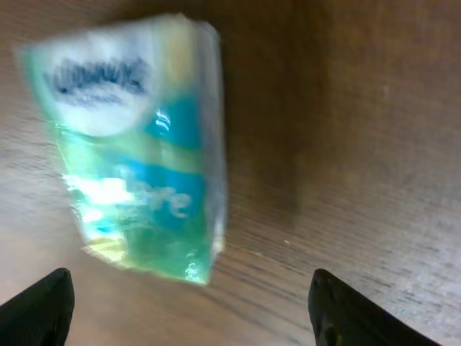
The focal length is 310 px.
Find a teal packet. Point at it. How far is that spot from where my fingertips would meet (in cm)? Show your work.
Where the fingertips would meet: pixel (186, 286), depth: about 9.5 cm
Teal packet: pixel (125, 81), depth: about 7.1 cm
Forward = object depth - fingertip depth = 7.1 - 9.5 = -2.4 cm
Right of the fingertips: about -1.4 cm
Down from the fingertips: about -5.6 cm
Distance = sqrt(forward^2 + right^2 + down^2) = sqrt((-2.4)^2 + (-1.4)^2 + (-5.6)^2) = 6.3 cm
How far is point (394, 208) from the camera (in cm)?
9.2
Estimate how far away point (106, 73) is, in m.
0.072
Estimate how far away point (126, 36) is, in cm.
6.8
